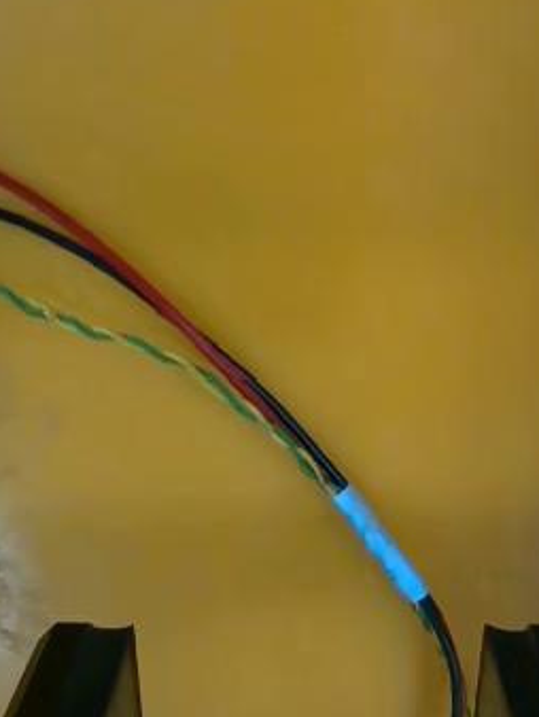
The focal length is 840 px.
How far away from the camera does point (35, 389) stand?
14.2cm

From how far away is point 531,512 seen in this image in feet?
0.486

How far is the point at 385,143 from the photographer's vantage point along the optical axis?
0.123m

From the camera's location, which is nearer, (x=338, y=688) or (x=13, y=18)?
(x=13, y=18)

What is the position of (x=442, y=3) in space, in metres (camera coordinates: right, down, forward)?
(0.025, -0.051, 0.115)

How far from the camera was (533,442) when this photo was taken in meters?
0.143

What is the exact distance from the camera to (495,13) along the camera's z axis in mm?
115

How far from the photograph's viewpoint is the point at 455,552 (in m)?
0.152

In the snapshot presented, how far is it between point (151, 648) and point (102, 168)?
89 mm

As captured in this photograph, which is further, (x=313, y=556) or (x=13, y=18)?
(x=313, y=556)

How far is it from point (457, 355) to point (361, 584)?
4.7cm

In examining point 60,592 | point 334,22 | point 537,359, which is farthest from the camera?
point 60,592

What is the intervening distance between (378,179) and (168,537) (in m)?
0.073

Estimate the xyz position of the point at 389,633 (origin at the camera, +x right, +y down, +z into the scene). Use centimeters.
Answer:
(2.2, 4.9, 15.9)

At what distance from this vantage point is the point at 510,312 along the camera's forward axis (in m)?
0.133

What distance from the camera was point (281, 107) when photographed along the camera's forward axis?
122mm

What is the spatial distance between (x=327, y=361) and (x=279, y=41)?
5.2 cm

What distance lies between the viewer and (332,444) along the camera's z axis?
5.68 inches

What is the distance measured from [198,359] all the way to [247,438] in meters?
0.016

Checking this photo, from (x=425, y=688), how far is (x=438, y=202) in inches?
3.66

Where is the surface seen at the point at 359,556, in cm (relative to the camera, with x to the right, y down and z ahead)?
(1.6, 3.4, 15.3)

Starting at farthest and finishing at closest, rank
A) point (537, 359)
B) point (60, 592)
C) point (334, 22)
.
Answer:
1. point (60, 592)
2. point (537, 359)
3. point (334, 22)

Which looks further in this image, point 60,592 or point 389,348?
point 60,592
